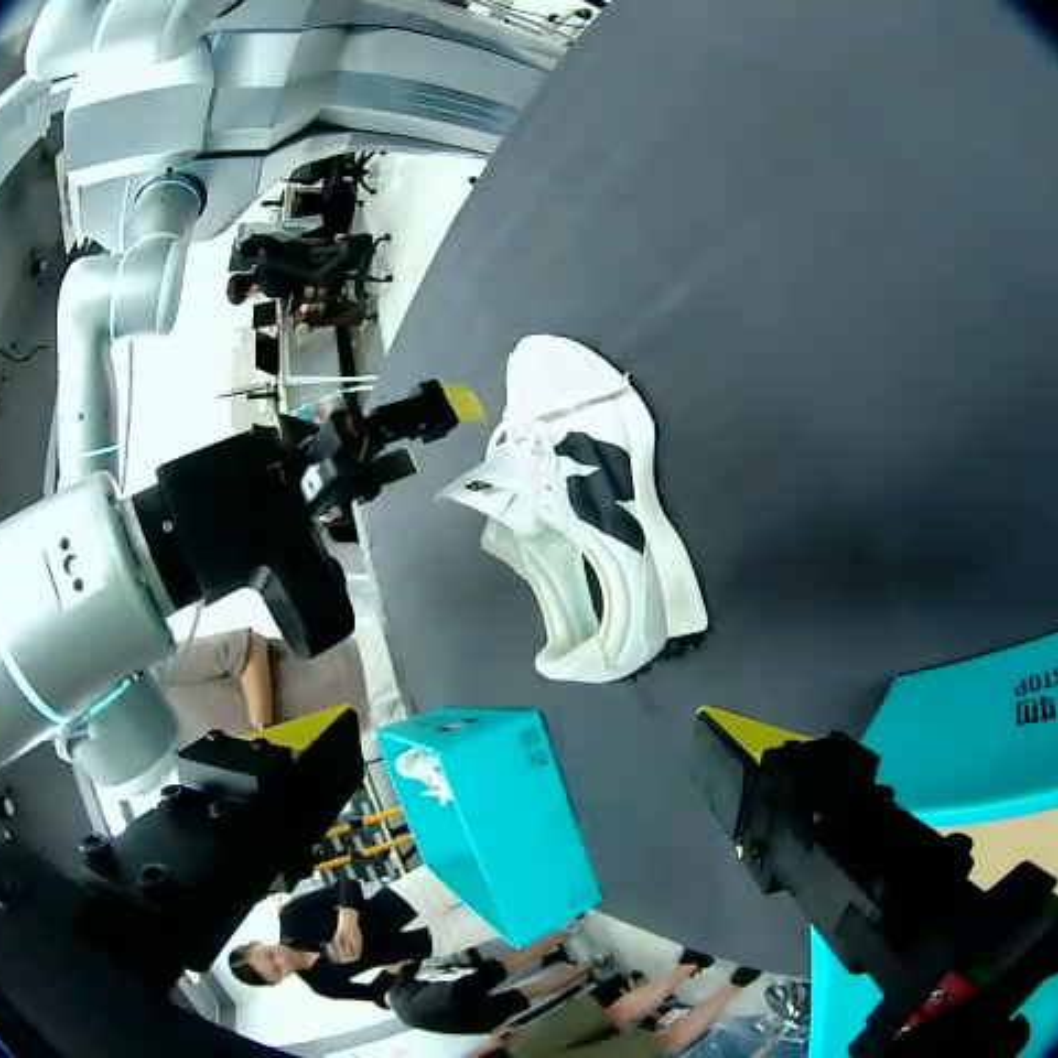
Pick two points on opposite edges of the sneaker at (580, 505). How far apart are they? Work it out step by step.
Actual span ~ 13.9 cm
Edges: (491, 555), (653, 465)
Apparent span = sqrt((653 - 491)**2 + (555 - 465)**2) = 185 px
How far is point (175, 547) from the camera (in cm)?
15.8
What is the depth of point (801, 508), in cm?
25.2
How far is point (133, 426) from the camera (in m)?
2.538
